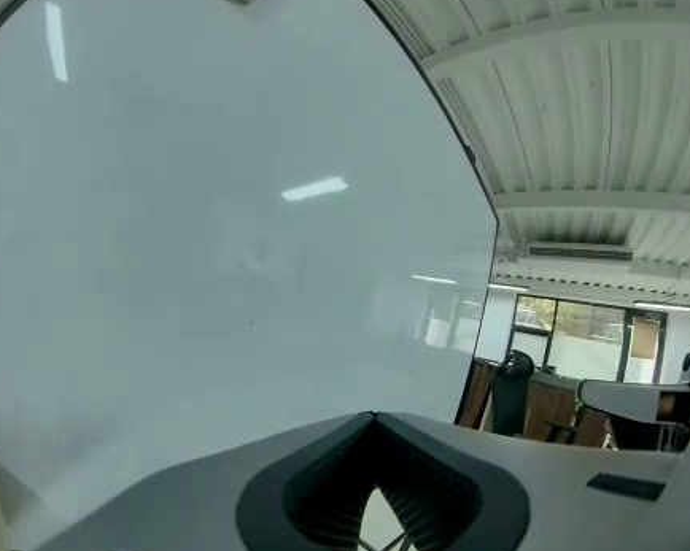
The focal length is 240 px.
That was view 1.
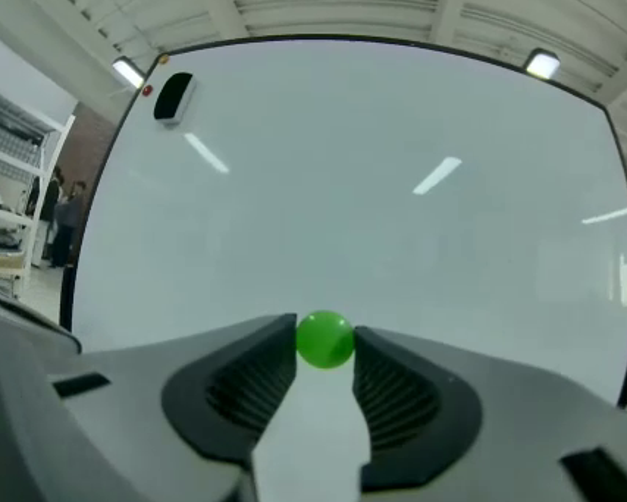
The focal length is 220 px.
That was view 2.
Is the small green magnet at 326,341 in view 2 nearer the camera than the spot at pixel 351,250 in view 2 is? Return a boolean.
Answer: true
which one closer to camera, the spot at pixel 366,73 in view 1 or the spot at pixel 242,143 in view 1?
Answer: The spot at pixel 242,143 in view 1, I think.
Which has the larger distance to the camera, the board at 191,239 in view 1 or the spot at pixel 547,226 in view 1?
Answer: The spot at pixel 547,226 in view 1, it's more distant.
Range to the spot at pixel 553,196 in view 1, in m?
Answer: 2.001 metres from the camera.
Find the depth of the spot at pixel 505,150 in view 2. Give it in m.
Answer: Approximately 0.264 metres.
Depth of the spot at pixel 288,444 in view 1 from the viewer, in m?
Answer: Maybe 0.073 metres.
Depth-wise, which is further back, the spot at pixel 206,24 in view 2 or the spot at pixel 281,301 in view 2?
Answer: It's the spot at pixel 206,24 in view 2.
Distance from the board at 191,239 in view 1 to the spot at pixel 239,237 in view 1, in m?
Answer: Somewhere around 0.045 metres.
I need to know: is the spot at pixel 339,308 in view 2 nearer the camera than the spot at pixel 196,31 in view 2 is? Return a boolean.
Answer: true
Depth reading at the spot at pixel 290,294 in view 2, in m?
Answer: That's 0.294 metres.
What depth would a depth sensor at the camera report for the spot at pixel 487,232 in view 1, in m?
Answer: Its depth is about 0.773 metres.
